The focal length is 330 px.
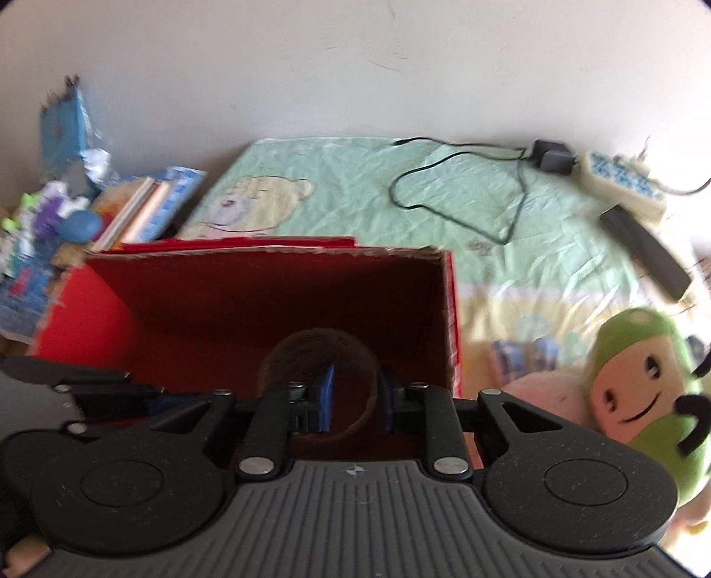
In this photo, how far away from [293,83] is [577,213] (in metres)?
0.480

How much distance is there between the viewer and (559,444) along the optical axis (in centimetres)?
5.7

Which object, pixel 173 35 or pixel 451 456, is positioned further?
pixel 173 35

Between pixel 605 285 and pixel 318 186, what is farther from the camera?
pixel 318 186

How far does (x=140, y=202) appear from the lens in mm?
478

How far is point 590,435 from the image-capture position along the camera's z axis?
0.189 feet

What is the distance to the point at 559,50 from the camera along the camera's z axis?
32.5 centimetres

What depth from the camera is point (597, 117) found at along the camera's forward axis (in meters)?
0.382

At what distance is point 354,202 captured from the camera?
415mm

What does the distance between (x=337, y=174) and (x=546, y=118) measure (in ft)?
1.160

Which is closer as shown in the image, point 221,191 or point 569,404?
point 569,404

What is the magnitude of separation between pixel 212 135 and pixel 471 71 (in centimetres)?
49.2

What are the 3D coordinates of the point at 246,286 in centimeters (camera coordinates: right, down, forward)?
(-7.5, 0.0, 21.7)

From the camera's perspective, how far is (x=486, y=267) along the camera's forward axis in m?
0.331

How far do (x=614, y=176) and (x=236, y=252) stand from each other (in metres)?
0.520

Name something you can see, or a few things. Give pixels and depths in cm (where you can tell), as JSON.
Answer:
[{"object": "green plush toy", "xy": [640, 383]}, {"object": "box", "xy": [249, 289], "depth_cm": 21.9}, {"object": "adapter", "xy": [551, 160], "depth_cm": 41.4}, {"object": "power strip", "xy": [622, 182], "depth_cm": 36.1}, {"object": "roll", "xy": [311, 345], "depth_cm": 20.5}, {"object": "dark bar", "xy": [645, 249]}]

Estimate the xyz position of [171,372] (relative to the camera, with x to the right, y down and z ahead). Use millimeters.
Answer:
(-182, 83, 282)

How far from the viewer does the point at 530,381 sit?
0.194m
